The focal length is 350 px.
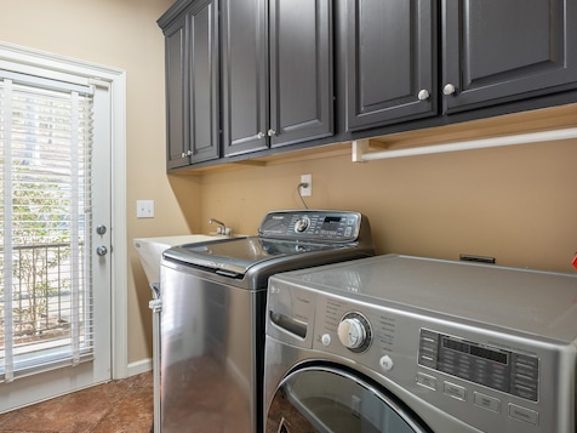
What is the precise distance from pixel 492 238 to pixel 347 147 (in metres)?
0.71

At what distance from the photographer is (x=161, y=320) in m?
1.54

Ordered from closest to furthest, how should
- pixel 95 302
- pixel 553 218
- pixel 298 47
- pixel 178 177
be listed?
pixel 553 218 < pixel 298 47 < pixel 95 302 < pixel 178 177

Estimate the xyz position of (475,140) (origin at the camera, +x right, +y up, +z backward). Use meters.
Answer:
(0.67, 0.28, -1.28)

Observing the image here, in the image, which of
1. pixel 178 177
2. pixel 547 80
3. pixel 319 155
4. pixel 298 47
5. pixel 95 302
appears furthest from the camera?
pixel 178 177

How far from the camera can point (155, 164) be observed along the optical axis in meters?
2.53

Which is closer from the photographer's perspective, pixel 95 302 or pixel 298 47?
pixel 298 47

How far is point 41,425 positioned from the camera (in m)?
1.86

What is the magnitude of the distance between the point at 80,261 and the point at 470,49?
232 cm

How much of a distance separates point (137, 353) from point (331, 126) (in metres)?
2.14

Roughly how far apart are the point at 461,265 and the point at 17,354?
2.38 m

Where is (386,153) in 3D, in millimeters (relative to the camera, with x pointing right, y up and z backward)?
(385, 254, -1404)

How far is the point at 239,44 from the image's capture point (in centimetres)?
179

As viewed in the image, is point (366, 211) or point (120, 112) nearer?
point (366, 211)

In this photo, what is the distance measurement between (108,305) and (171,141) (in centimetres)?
122

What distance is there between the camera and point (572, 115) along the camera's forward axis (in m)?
1.11

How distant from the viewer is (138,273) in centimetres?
244

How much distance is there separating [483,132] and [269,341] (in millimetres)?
1051

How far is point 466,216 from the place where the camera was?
137 cm

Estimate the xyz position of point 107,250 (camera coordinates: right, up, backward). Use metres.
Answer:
(-1.24, -0.23, -2.28)

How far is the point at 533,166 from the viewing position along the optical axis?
1.22 metres

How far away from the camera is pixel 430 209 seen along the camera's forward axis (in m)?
1.47
